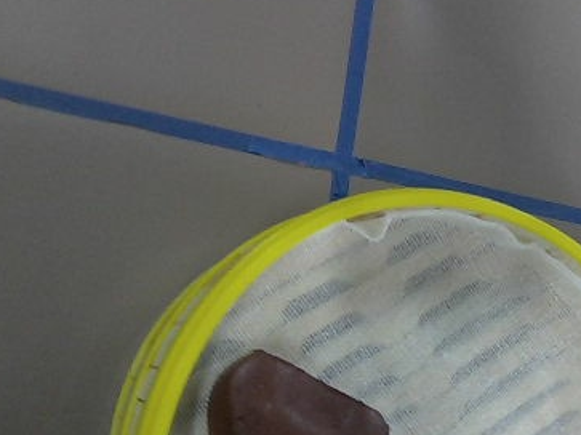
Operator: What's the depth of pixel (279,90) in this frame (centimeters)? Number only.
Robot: 39.1
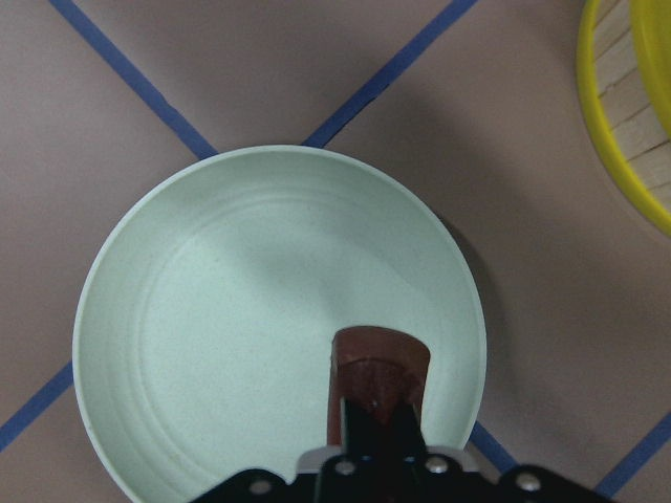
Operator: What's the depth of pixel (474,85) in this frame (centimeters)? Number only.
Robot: 26.6
